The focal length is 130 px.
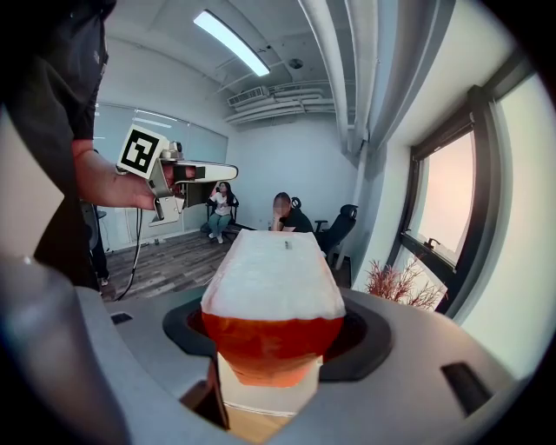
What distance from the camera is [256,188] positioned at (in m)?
2.980

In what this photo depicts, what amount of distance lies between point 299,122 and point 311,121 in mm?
252

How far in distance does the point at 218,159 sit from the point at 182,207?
3317 mm

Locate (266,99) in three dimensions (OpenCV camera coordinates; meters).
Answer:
(-0.206, -2.231, 1.926)

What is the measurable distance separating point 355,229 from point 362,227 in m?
0.233

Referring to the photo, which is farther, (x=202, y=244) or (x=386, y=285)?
(x=202, y=244)

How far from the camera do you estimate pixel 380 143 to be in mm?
1266

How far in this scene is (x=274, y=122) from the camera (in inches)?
99.64

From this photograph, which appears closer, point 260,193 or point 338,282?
point 338,282

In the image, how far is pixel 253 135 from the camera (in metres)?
2.799

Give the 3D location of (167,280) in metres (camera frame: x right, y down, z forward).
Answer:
(-1.307, 0.715, 1.210)

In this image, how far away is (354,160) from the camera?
2007 millimetres

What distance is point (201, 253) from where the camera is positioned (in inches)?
76.93

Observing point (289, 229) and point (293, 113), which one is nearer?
point (289, 229)

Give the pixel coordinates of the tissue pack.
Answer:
[273,279]

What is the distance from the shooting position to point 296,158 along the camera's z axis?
2.465m

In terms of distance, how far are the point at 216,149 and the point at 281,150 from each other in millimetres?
1551

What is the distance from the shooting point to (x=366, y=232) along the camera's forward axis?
1.529 m

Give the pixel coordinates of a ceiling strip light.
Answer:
[230,42]
